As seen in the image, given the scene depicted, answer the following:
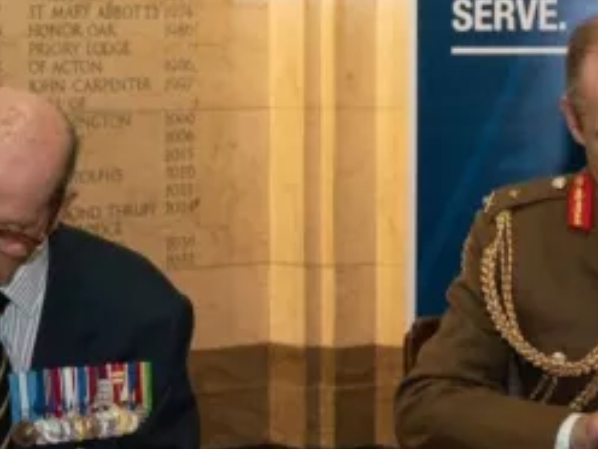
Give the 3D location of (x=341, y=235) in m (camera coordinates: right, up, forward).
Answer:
(0.12, -0.03, 6.20)

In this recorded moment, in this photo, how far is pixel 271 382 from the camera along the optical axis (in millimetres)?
6329

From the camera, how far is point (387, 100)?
6176 millimetres

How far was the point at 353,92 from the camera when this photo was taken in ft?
20.3

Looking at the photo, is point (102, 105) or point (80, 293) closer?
point (80, 293)

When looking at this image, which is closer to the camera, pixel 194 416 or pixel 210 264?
pixel 194 416

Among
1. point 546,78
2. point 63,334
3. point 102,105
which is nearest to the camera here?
point 63,334

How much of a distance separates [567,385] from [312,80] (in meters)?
3.06

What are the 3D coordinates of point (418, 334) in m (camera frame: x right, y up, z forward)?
(0.18, -0.17, 3.36)

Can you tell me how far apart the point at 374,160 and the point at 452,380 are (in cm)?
305

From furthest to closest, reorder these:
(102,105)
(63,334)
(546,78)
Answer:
(102,105) → (546,78) → (63,334)

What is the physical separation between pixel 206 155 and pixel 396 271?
620 millimetres

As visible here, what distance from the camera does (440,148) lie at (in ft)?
15.6

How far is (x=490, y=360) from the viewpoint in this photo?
3236 millimetres

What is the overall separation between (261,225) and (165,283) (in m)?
3.13

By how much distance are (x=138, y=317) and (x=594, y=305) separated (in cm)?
66

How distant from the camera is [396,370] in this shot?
6.26 metres

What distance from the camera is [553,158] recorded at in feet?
15.4

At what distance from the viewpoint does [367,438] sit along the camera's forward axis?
6.24m

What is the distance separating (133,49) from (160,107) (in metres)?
0.18

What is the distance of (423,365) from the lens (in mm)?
3211

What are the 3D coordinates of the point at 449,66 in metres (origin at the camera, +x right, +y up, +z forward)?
(0.32, 0.34, 4.75)
